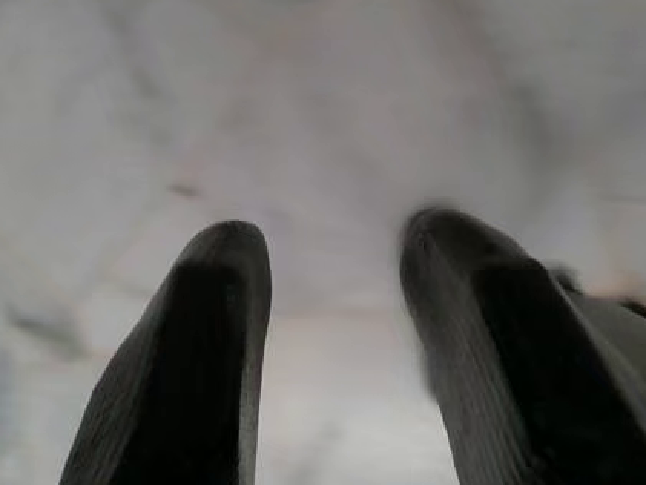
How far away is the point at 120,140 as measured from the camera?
0.718 metres

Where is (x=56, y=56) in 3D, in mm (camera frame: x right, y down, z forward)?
(-322, -225, 725)

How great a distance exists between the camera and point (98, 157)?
0.723 metres

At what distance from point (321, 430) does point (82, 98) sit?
0.465 m

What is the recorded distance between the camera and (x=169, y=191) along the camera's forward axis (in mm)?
707

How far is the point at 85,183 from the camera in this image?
728 millimetres

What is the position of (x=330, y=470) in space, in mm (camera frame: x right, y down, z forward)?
(7, 230, 656)

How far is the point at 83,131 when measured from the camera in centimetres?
72.5

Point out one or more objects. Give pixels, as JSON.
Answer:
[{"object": "floor", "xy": [260, 57]}]

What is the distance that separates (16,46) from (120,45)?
13.8 centimetres

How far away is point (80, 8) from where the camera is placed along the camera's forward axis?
718mm

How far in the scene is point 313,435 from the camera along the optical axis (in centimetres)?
65.7

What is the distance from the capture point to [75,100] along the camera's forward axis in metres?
0.725
